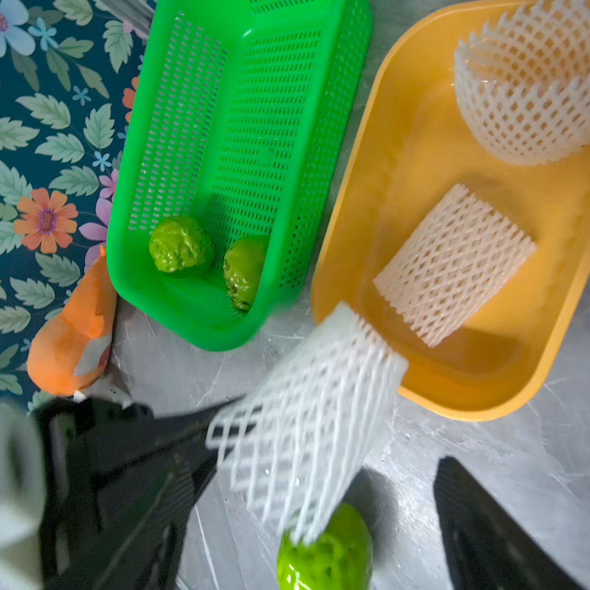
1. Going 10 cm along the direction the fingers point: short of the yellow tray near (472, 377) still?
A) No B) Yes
B) Yes
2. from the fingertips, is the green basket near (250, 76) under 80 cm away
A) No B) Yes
B) Yes
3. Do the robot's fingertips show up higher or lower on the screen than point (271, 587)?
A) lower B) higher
B) higher
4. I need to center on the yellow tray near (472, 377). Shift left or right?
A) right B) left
A) right
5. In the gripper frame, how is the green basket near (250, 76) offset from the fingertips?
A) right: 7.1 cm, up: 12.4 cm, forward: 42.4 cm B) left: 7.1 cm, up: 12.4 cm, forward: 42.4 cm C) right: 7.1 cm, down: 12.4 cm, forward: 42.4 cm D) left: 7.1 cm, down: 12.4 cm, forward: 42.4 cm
B) left: 7.1 cm, up: 12.4 cm, forward: 42.4 cm
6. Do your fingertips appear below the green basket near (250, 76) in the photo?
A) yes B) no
A) yes
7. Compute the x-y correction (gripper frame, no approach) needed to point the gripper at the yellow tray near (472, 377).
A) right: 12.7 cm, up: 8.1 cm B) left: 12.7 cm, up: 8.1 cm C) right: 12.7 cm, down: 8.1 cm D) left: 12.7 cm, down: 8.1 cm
C) right: 12.7 cm, down: 8.1 cm
